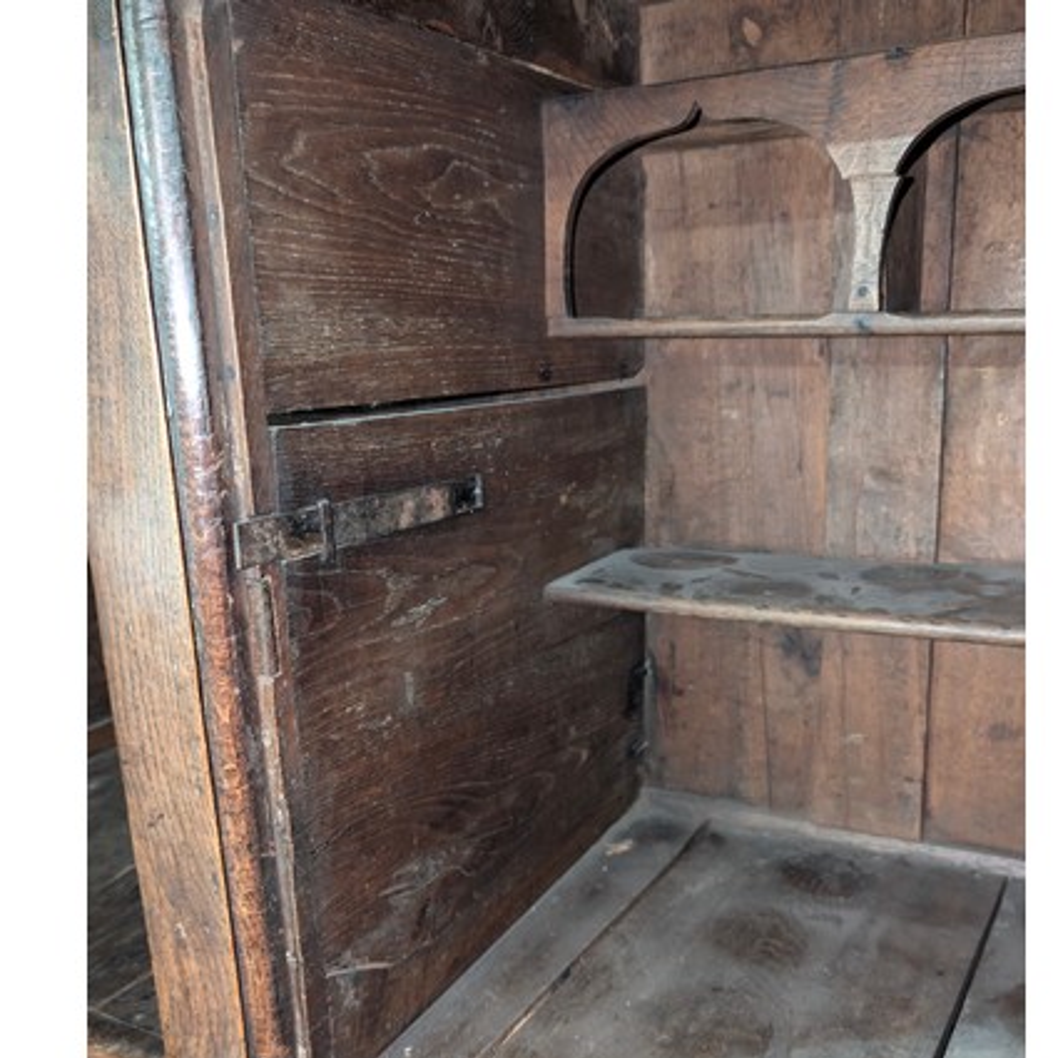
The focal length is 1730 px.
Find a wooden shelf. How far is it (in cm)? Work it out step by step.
Pixel: (810, 593)
Endpoints: (551, 583), (1024, 603)
Size in the image = √((1024 - 551)² + (603 - 583)²) = 473 px
Real size ≈ 33.6 cm
Distance = focal length × real size / size in the image = 1730 × 33.6 / 473 = 122.9 cm
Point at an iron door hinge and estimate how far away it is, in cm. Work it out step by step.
Pixel: (349, 521)
Endpoints: (235, 548), (481, 491)
Size in the image = √((481 - 235)² + (548 - 491)²) = 253 px
Real size ≈ 15.0 cm
Distance = focal length × real size / size in the image = 1730 × 15.0 / 253 = 102.6 cm
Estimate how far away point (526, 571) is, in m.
1.226
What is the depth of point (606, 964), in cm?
121.8
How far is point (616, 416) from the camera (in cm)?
133.3
